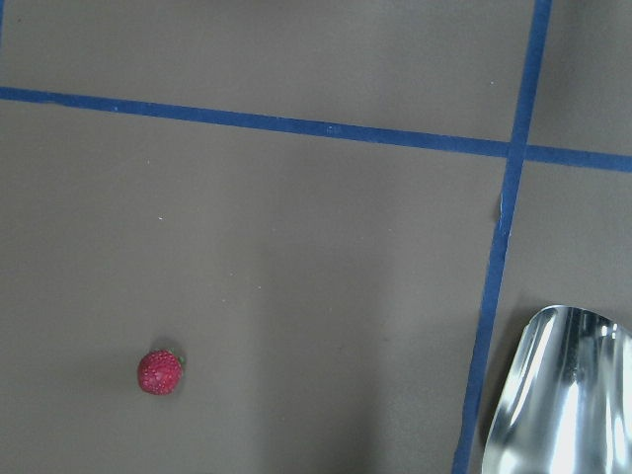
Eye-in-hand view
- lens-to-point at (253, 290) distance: 33.3 centimeters
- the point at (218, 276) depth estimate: 33.7 centimeters
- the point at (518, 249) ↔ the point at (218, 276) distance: 20.9 centimeters
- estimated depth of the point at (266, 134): 32.5 centimeters
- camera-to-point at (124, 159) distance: 34.4 centimeters
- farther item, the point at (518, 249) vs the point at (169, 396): The point at (169, 396)
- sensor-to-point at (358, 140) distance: 31.3 centimeters
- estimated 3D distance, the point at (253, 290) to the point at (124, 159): 13.9 centimeters
